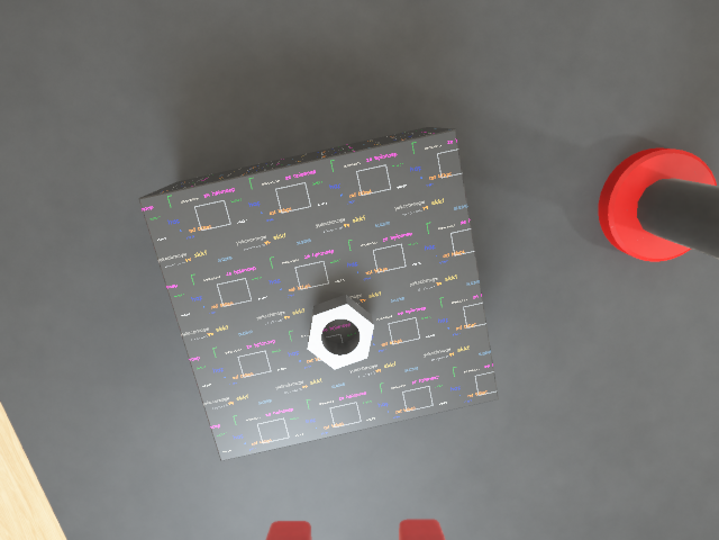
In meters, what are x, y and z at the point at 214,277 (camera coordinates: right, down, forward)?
(-0.093, 0.005, 0.365)

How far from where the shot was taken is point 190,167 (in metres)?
0.442

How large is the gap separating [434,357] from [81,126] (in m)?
0.311

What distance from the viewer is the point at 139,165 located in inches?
17.30

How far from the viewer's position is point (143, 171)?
441 mm

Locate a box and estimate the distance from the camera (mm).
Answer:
(314, 253), 366 mm

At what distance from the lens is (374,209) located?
14.21 inches

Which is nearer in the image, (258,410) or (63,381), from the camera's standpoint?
(258,410)

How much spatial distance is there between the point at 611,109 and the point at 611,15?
0.069 metres

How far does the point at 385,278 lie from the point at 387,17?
0.651ft

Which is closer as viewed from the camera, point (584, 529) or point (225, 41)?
point (225, 41)

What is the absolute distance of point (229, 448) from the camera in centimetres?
39.7

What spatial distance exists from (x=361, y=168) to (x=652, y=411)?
368 millimetres

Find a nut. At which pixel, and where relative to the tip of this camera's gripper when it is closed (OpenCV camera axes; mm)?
(345, 349), offset (-8, -7, 246)

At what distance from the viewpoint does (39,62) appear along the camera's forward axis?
417 mm

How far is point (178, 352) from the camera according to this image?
48.0 cm

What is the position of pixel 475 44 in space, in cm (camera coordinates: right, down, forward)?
(8.8, -17.0, 43.2)

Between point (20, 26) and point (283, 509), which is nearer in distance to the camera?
point (20, 26)

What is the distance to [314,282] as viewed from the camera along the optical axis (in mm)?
371
